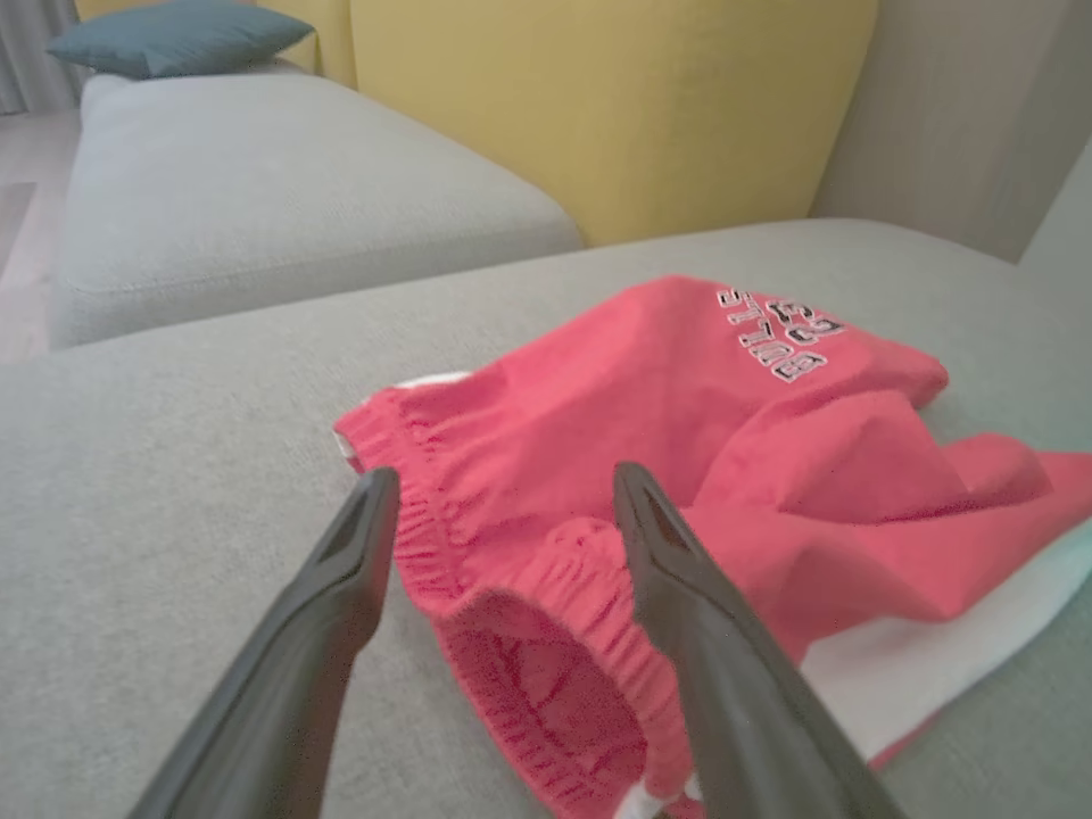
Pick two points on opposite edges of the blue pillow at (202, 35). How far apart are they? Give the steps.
Real span ≈ 64.1 cm
Opposite edges: (48, 47), (312, 28)
Apparent span = √((312 - 48)² + (47 - 28)²) = 265 px
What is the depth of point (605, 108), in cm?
62.4
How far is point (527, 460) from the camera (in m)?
0.17
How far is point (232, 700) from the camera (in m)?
0.06
